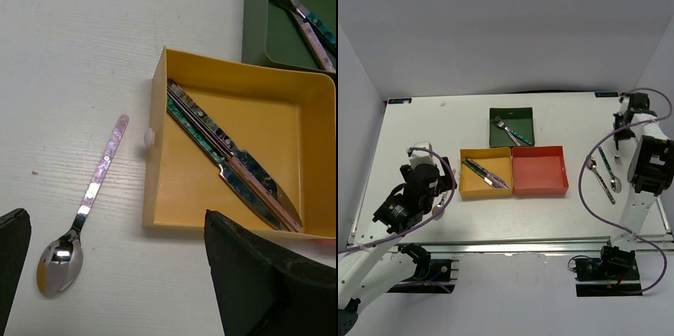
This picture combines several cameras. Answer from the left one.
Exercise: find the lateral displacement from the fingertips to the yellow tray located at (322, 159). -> To line the gripper up with the yellow tray located at (322, 159), it needs to move 223 mm to the right.
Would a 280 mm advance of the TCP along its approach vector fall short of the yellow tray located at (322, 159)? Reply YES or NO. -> NO
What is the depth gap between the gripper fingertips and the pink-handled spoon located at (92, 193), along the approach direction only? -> Looking down the gripper's axis, the fingertips are behind the pink-handled spoon located at (92, 193) by 126 mm.
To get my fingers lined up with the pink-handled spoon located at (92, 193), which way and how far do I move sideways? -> The left/right displacement of the pink-handled spoon located at (92, 193) relative to the tool tip is 33 mm to the left.
